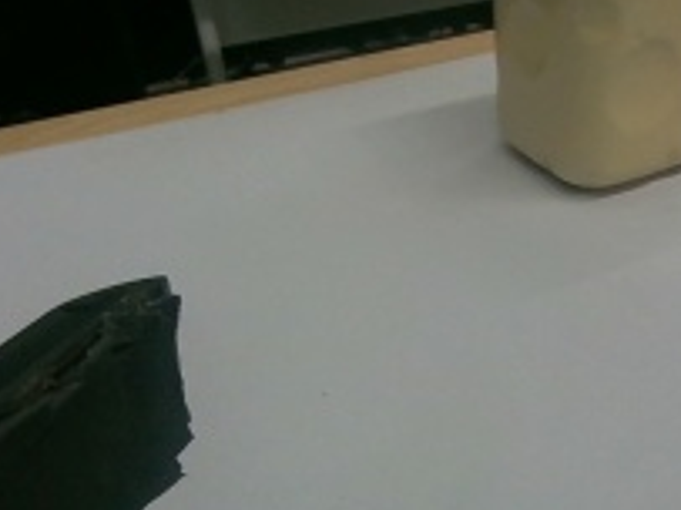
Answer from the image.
Camera-to-spot at pixel (132, 447) range?
Options: 8.4 centimeters | 5.1 centimeters
8.4 centimeters

Is the spot at pixel (98, 411) nearer to the point the photo was taken from than the spot at pixel (588, 411)?
Options: No | Yes
Yes

Please report the distance between the lens and the spot at pixel (545, 55).
Options: 60.5 centimeters | 29.3 centimeters | 42.1 centimeters
29.3 centimeters

Based on this photo, what's the distance between the spot at pixel (407, 199) and the spot at pixel (525, 189)?
Options: 2.6 centimeters | 5.3 centimeters | 1.2 centimeters
5.3 centimeters

